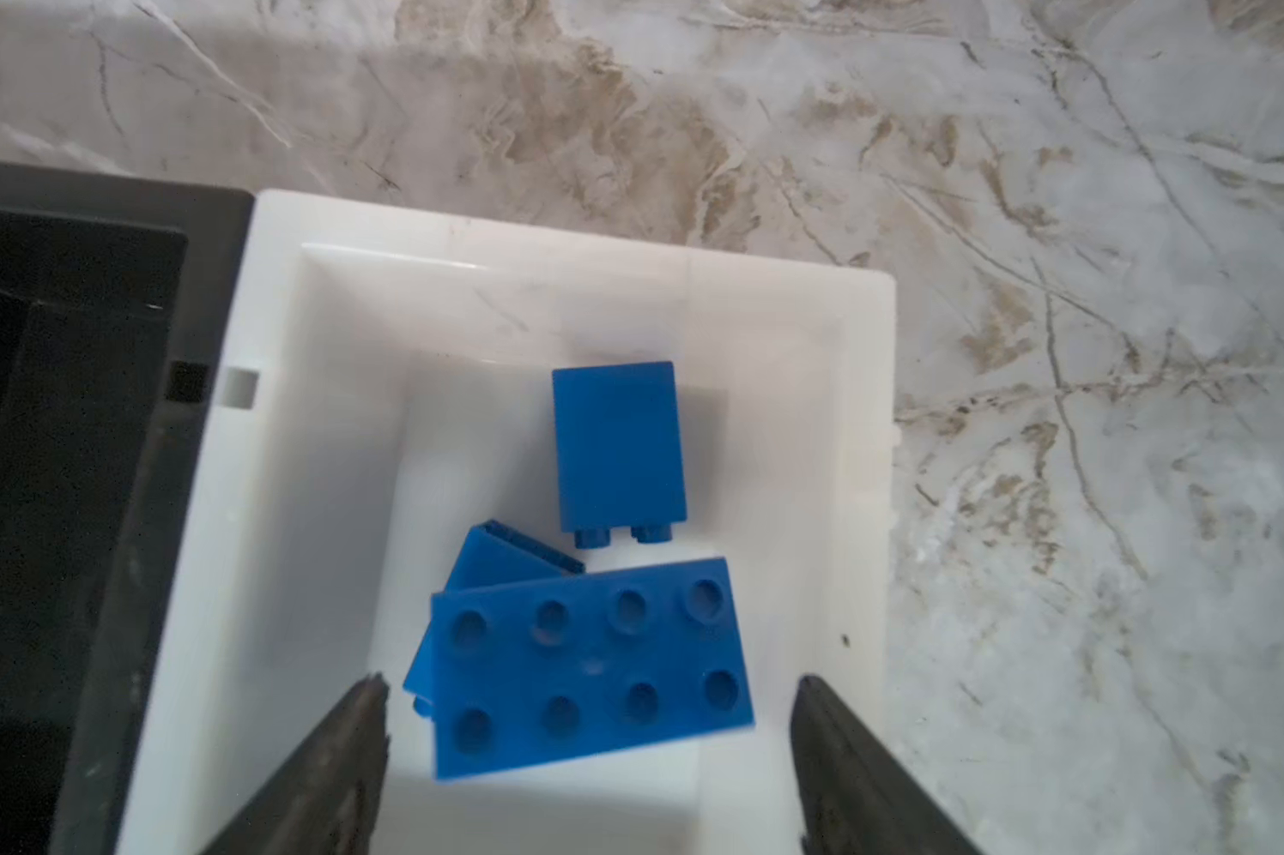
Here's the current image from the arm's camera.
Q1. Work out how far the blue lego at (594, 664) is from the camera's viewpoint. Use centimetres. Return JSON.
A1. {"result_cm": 10.7}

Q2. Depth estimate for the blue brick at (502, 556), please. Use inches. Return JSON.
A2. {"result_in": 5.4}

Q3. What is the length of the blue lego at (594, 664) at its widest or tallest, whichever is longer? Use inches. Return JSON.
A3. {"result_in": 2.3}

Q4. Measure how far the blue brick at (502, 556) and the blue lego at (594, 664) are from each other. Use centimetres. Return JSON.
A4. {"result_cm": 3.8}

